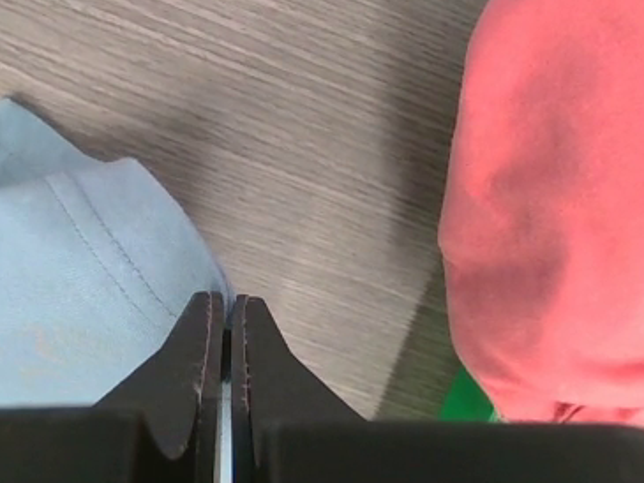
Is point 269,335 or is point 194,141 the farther one from the camera?
Answer:
Point 194,141, it's more distant.
Is point 302,131 or is point 494,41 the farther one from the camera?
Answer:
Point 302,131, it's more distant.
Is point 452,439 or is point 639,187 the farther one from the camera?
Answer:
Point 639,187, it's more distant.
Checking: how far is point 521,312 from my camera right now? No need to be exact.
Answer:
It's roughly 21 cm from the lens.
So how far is point 521,312 from point 269,335? No need to be exact.
Answer:
12 cm
